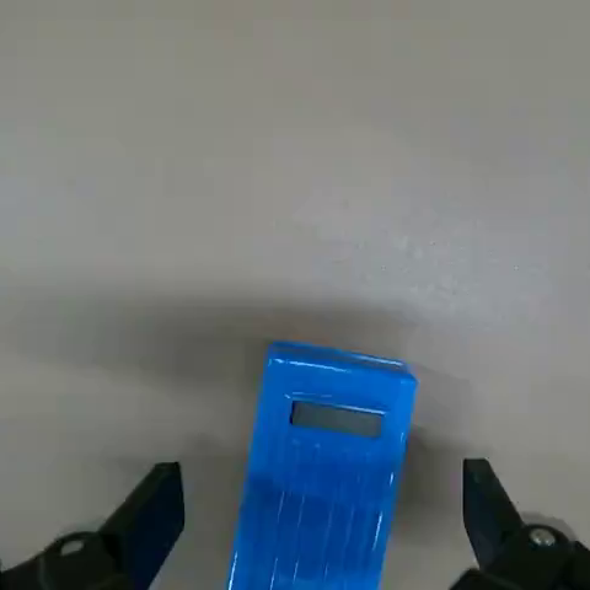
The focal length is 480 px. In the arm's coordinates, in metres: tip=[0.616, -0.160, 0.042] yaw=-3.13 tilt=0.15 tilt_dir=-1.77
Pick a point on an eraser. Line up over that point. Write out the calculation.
Eraser: at (325, 462)
Going straight down, the gripper lands at: (327, 460)
Offset right in the image ≈ 0.000 m
Offset up in the image ≈ -0.001 m
Image right, in the arm's axes = (cos(yaw), sin(yaw)) = (cos(-3.13), sin(-3.13)) = (-1.000, -0.012)
Image up, in the arm's axes = (-sin(yaw), cos(yaw)) = (0.012, -1.000)
Move = offset right × image right + offset up × image up = 0.000 × (-1.000, -0.012) + (-0.001) × (0.012, -1.000) = (0.000, 0.001) m
Goal = tip + move = (0.616, -0.160) + (0.000, 0.001) = (0.616, -0.159) m
Distance to move = √(0.000² + 0.001²) = 0.001 m
Lined up before moving (within 0.02 m)? 0.001 < 0.02, so yes
